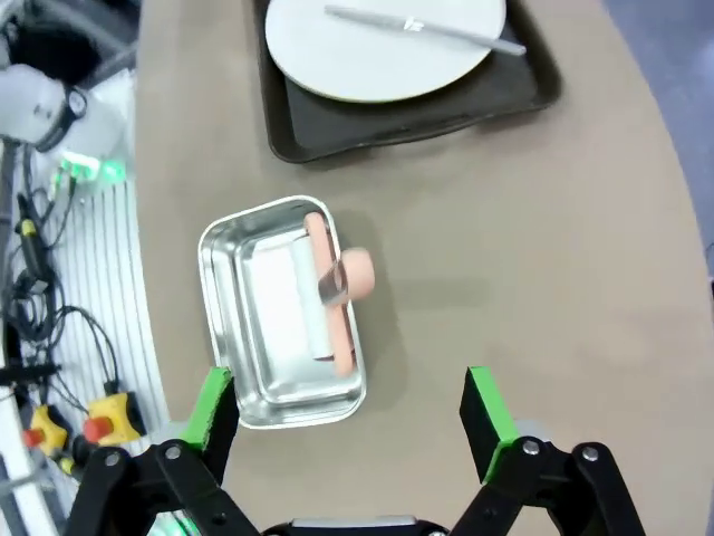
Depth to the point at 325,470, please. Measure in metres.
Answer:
0.364 metres
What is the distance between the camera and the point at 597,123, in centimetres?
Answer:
32.7 centimetres
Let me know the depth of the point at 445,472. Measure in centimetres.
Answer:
34.1 centimetres
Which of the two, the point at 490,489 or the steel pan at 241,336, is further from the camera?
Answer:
the steel pan at 241,336
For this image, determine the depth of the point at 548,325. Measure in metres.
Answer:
0.330 metres
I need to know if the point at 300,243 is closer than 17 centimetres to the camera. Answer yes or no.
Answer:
no
